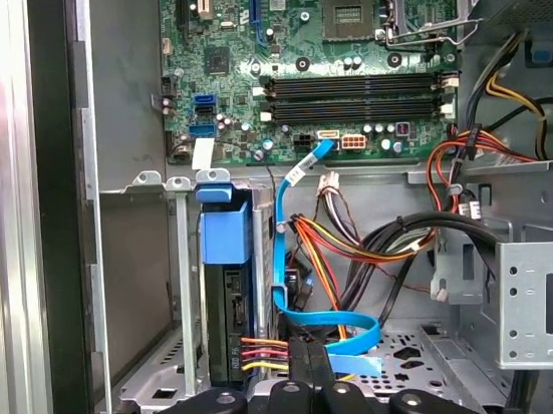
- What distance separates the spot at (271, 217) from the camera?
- Around 265 mm
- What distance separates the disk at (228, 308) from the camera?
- Around 209 mm
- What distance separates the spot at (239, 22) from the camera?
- Around 338 mm
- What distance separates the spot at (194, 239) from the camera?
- Around 215 mm
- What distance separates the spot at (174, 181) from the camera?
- Around 203 mm
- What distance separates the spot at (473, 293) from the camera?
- Around 289 mm
